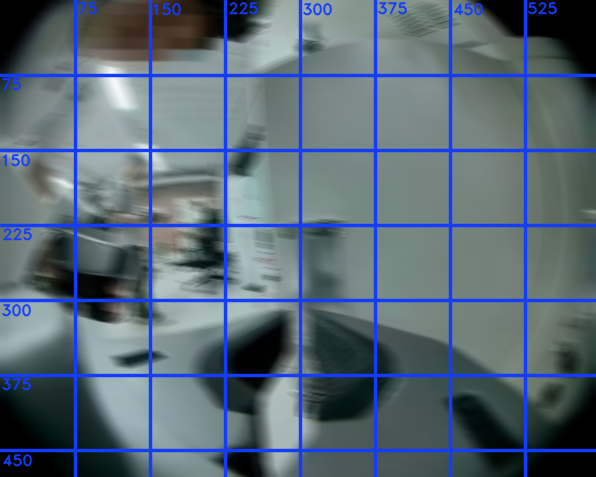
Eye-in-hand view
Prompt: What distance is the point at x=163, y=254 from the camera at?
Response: 3.07m

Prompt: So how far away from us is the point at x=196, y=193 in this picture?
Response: 3.77m

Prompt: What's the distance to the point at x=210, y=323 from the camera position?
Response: 1.15m

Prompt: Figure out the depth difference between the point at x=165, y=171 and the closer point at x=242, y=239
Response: 1.67m

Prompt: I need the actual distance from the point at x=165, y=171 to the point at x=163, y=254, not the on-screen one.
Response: 2.34m

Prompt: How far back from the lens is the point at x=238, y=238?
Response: 1.39m

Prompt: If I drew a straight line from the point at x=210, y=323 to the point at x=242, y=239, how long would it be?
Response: 0.87m

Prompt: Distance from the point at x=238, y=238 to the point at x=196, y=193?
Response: 3.69m

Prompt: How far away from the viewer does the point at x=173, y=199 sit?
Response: 3.44m

